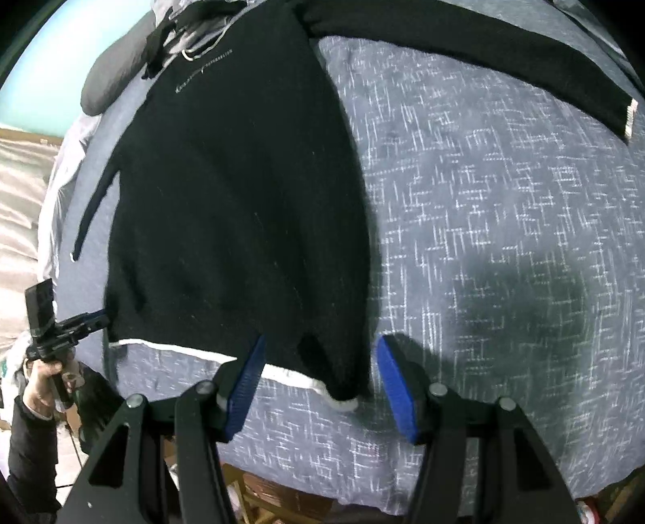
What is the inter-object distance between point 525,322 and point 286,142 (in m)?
0.206

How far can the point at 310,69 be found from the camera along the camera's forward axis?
7.35 inches

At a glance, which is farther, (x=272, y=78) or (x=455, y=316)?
(x=272, y=78)

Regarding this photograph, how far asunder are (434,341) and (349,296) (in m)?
0.056

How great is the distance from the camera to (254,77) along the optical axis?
21.3 centimetres

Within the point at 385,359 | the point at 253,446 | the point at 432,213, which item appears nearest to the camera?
the point at 385,359

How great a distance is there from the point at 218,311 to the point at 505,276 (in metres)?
0.204

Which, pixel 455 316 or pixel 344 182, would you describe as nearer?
pixel 455 316

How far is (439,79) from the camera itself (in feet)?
0.460

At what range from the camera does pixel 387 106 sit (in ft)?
0.517

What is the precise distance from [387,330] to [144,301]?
284 millimetres

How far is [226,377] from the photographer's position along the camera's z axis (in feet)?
0.262

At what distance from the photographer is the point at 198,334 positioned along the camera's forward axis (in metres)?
0.195

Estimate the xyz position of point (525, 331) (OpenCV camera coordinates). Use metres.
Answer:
(0.112, 0.036, 0.098)

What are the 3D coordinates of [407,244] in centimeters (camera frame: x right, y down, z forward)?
(4.8, -1.0, 13.6)

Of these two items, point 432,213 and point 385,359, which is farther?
point 432,213

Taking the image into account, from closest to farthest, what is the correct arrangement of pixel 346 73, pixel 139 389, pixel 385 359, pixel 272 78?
1. pixel 385 359
2. pixel 346 73
3. pixel 272 78
4. pixel 139 389

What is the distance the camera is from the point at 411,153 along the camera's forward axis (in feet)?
0.469

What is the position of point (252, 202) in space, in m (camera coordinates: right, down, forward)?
(-0.056, -0.047, 0.188)

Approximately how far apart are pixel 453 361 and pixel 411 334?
2.9 cm

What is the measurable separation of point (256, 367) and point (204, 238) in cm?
15.0

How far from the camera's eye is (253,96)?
0.208 metres

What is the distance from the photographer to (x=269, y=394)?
0.513ft
